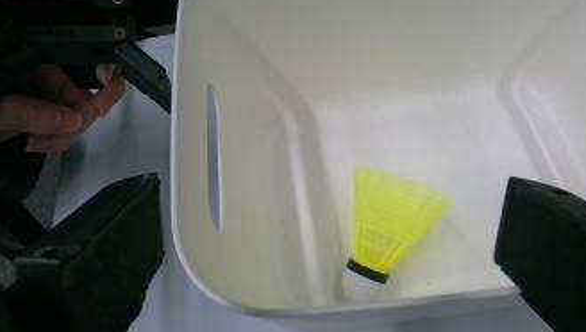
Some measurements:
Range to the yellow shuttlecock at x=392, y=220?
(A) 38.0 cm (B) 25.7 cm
B
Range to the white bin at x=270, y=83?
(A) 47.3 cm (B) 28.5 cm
B
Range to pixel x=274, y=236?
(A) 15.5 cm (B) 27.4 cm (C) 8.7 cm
B
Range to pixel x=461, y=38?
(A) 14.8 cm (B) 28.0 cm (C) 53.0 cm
B
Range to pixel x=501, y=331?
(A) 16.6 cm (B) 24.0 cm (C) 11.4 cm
B
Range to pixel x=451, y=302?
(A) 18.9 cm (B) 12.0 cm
B
